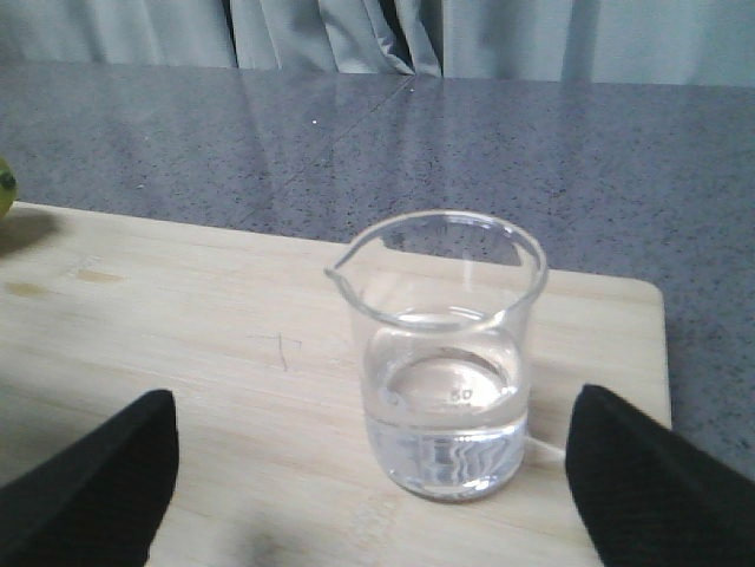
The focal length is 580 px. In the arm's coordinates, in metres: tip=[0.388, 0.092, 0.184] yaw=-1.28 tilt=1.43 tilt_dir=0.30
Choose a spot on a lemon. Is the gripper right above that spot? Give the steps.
Lemon: pixel (8, 189)
Going straight down, the gripper lands at: (404, 554)
Error right in the image ≈ -0.172 m
Error up in the image ≈ 0.174 m
Image right, in the arm's axes = (cos(yaw), sin(yaw)) = (cos(-1.28), sin(-1.28)) = (0.287, -0.958)
Image up, in the arm's axes = (-sin(yaw), cos(yaw)) = (0.958, 0.287)
Move = error right × image right + error up × image up = -0.172 × (0.287, -0.958) + 0.174 × (0.958, 0.287) = (0.117, 0.215) m
Goal = tip + move = (0.388, 0.092) + (0.117, 0.215) = (0.505, 0.307) m
Distance to move = √(0.117² + 0.215²) = 0.245 m
Lined up (within 0.02 m)? 0.245 ≥ 0.02, so no
